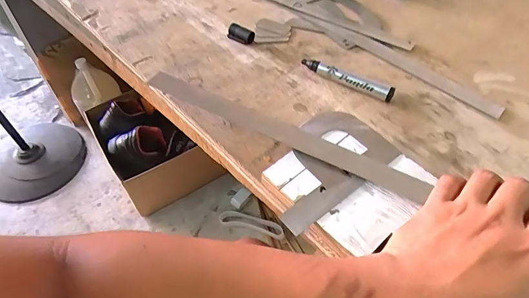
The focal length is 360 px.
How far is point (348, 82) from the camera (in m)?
0.431
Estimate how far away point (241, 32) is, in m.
0.481
